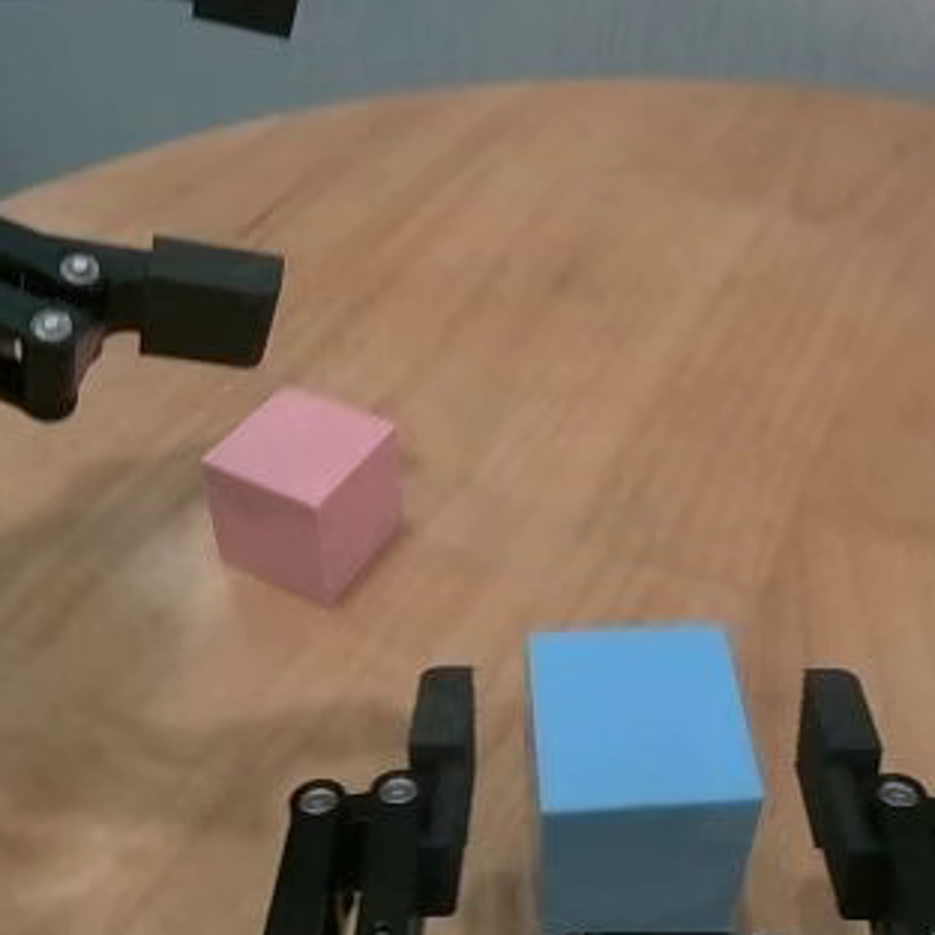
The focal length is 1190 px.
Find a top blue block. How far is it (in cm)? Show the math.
Location: (639, 762)
Edges: (534, 785), (758, 774)
Apparent span = sqrt((758 - 534)**2 + (785 - 774)**2) = 224 px
Actual span ~ 3.0 cm
Distance from the camera = focal length * actual span / apparent span = 1190 * 3.0 / 224 = 15.9 cm
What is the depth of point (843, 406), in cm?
31.6
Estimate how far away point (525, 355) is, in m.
0.33
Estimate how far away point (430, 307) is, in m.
0.35
